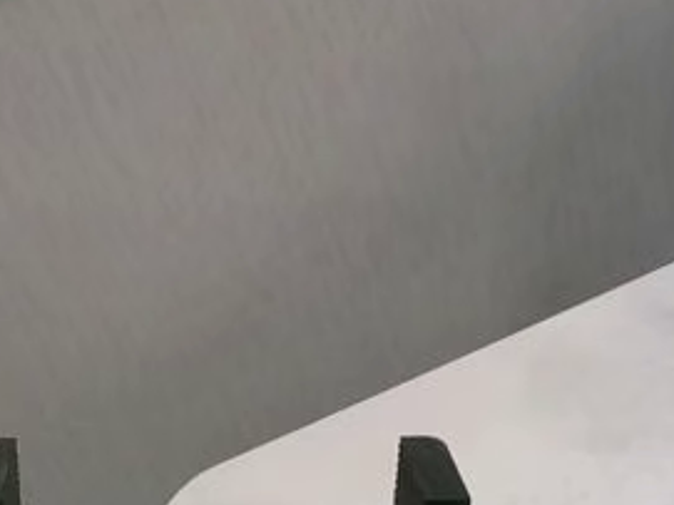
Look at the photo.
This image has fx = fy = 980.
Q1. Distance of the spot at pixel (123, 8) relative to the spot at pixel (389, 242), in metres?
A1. 0.240 metres

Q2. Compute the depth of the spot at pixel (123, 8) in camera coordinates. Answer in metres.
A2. 0.504 metres

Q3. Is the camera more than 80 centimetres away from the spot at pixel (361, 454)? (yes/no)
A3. No

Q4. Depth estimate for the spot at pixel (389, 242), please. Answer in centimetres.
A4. 65.2 centimetres

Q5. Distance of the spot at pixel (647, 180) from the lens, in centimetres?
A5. 71.9 centimetres

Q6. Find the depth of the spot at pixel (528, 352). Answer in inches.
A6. 22.0 inches

